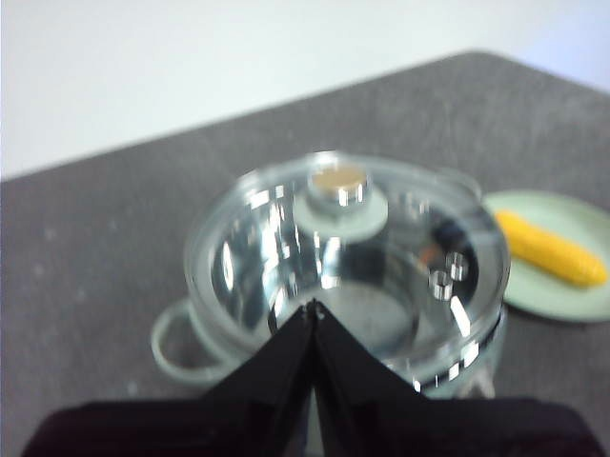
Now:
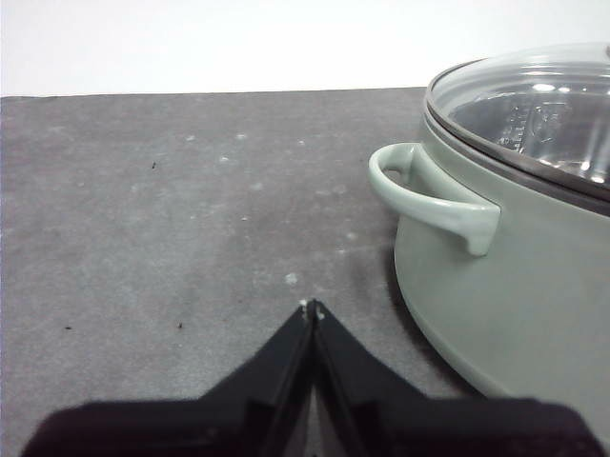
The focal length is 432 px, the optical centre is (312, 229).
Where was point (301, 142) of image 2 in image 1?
[113, 226]
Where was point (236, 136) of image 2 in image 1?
[45, 236]
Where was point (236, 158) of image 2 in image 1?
[52, 265]
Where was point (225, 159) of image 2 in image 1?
[40, 270]
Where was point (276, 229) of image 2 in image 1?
[109, 341]
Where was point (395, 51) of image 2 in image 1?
[180, 98]
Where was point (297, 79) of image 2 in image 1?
[92, 143]
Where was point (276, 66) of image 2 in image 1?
[65, 136]
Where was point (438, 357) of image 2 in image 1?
hidden
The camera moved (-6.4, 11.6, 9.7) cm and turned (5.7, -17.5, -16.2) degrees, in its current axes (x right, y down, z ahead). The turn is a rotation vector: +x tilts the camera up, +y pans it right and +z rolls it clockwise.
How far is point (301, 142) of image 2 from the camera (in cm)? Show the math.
In image 1: (113, 226)
Lens distortion: small
Corrected for the turn = (113, 226) rotated by (-5.7, 17.5, 16.2) degrees = (258, 234)
Parallax in y = 234 − 142 = 92 px
Pixels from centre = 234 − 229 = 5 px
Depth = (focal length × move down − pixels from centre × move ahead) ÷ parallax = (432 × 11.6 − 5 × 9.7) ÷ 92 = (5011.2 − 48.5) ÷ 92 = 4962.7 ÷ 92 = 53.9 cm
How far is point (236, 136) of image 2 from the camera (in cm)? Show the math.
In image 1: (45, 236)
Lens distortion: small
Corrected for the turn = (45, 236) rotated by (-5.7, 17.5, 16.2) degrees = (203, 227)
Parallax in y = 227 − 136 = 91 px
Pixels from centre = 227 − 229 = -2 px
Depth = (focal length × move down − pixels from centre × move ahead) ÷ parallax = (432 × 11.6 − (-2) × 9.7) ÷ 91 = (5011.2 − (-19.4)) ÷ 91 = 5030.6 ÷ 91 = 55.3 cm
